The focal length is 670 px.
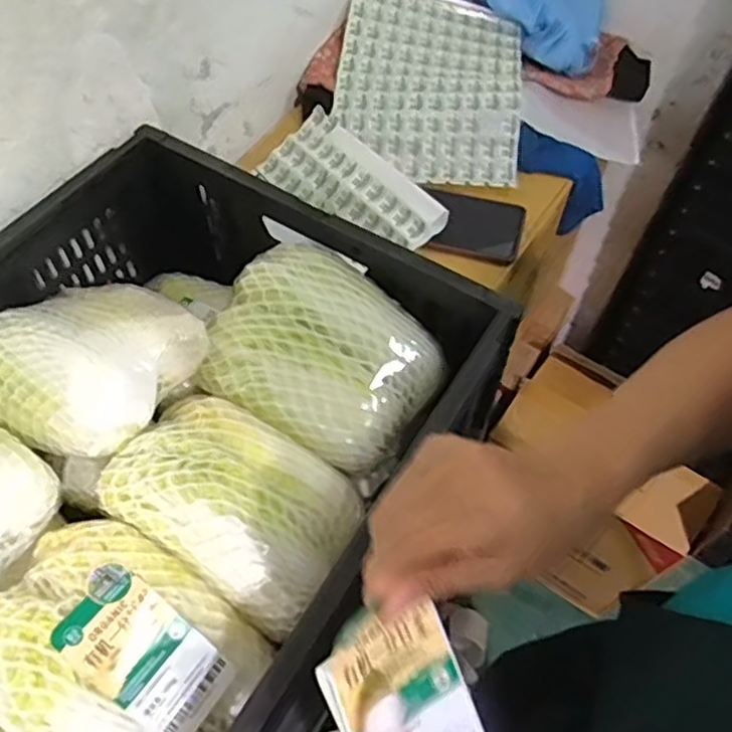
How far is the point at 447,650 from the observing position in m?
0.317

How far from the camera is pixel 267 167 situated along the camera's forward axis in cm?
74.8

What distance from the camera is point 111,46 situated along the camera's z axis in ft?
1.880

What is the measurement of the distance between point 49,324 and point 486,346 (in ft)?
1.091

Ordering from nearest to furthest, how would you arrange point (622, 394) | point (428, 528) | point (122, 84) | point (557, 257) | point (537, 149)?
point (428, 528) < point (622, 394) < point (122, 84) < point (537, 149) < point (557, 257)

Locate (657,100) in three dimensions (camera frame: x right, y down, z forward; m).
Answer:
(0.371, -0.339, 0.852)

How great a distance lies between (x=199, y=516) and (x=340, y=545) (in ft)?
0.345

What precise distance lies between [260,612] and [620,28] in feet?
2.591

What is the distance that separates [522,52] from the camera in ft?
2.662

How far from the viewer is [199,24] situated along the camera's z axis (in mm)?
637

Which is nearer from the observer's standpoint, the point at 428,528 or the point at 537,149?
the point at 428,528

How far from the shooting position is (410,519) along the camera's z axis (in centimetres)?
29.1

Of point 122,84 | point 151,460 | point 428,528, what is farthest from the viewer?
point 122,84

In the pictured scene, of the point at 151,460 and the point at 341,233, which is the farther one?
the point at 341,233

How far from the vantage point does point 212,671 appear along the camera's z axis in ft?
1.383

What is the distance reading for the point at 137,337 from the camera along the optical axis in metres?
0.497

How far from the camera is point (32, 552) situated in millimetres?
447

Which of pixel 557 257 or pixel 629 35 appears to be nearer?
pixel 629 35

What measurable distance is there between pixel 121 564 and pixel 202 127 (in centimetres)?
47.3

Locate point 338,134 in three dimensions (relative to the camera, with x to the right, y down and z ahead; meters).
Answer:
(-0.030, -0.252, 0.724)

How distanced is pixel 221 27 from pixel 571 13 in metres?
0.429

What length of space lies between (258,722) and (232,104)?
2.013 feet

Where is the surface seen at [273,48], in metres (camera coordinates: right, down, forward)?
(-0.102, -0.353, 0.743)
